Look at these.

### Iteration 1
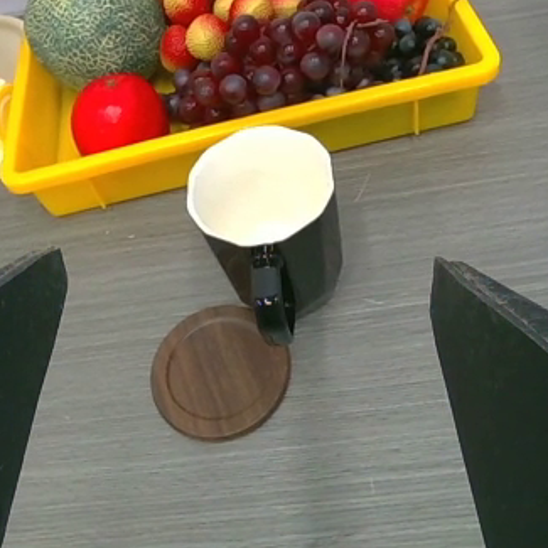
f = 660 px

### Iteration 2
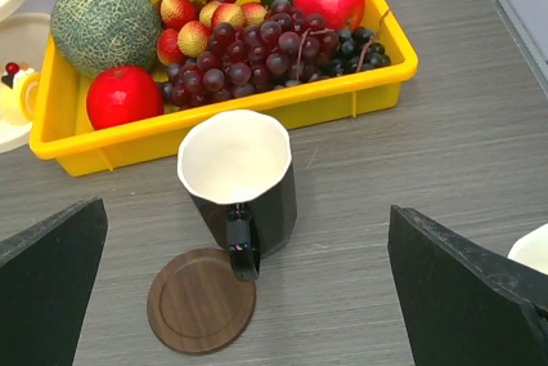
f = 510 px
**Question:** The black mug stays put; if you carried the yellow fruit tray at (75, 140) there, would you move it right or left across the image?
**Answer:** right

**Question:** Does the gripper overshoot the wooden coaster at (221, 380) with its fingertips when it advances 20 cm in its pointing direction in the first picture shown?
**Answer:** yes

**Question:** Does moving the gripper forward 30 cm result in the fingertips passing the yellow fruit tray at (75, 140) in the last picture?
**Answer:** yes

